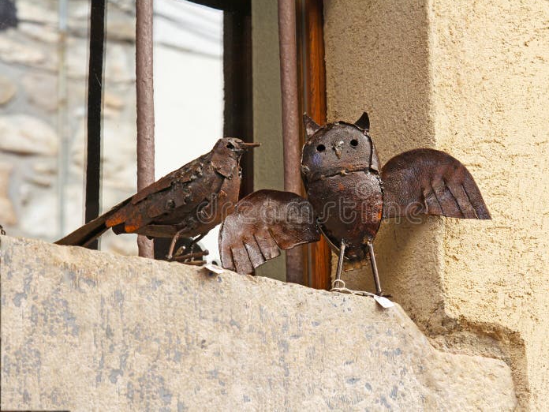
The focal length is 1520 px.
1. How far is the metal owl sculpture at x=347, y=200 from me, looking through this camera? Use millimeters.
Close to 1531 mm.
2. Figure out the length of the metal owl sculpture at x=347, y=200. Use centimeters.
It comes to about 26.0 cm.
